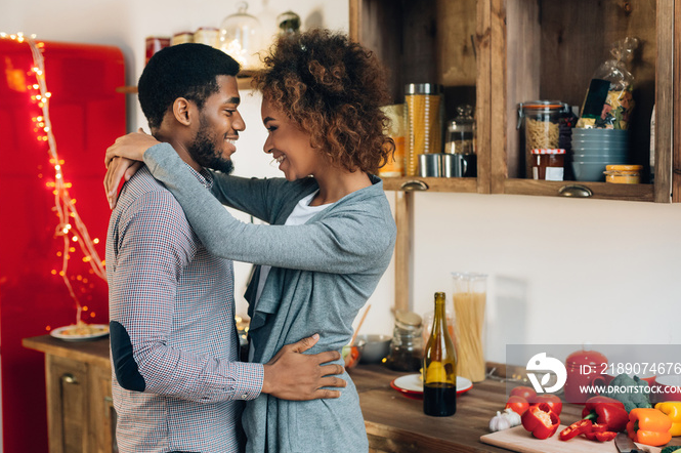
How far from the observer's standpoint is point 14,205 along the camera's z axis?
3139 mm

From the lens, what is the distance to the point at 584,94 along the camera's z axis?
7.00 ft

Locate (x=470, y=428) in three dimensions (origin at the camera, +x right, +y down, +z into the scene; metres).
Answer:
(0.32, 0.49, 1.89)

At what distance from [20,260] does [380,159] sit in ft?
6.69

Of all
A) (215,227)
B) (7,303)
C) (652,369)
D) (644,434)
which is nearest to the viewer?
(215,227)

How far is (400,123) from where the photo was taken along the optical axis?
2348mm

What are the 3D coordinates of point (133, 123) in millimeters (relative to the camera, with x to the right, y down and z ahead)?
(-953, -474, 3569)

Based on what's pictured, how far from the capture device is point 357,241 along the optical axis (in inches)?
59.6

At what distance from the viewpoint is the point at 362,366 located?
2.54m

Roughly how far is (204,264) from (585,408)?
1.00 meters

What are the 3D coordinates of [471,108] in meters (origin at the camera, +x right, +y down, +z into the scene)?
(0.39, -0.36, 2.32)

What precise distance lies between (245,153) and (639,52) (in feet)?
5.28

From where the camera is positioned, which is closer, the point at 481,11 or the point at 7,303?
the point at 481,11

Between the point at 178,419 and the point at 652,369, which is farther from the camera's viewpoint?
the point at 652,369

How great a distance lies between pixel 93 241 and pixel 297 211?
6.36 ft

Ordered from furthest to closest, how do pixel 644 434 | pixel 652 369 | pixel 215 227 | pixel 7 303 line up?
1. pixel 7 303
2. pixel 652 369
3. pixel 644 434
4. pixel 215 227

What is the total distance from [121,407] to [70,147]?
1.97m

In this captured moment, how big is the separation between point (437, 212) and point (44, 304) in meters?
1.75

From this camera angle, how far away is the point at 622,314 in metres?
2.18

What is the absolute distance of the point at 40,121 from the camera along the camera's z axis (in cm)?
320

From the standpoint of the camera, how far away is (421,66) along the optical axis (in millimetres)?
2510

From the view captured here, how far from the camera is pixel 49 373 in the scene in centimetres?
297

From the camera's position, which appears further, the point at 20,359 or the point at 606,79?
the point at 20,359
